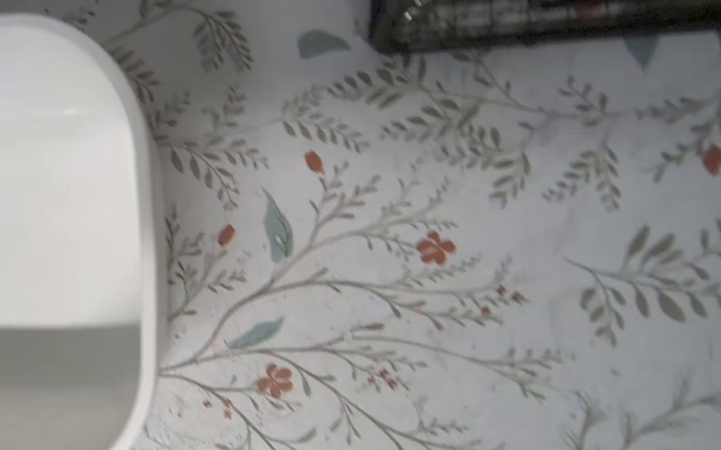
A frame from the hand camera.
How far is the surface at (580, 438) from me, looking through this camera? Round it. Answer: approximately 24 centimeters
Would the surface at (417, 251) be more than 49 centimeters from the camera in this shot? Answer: no
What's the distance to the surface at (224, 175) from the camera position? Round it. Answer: approximately 22 centimeters
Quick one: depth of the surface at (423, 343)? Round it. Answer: approximately 24 centimeters
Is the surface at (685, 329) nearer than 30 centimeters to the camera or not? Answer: yes
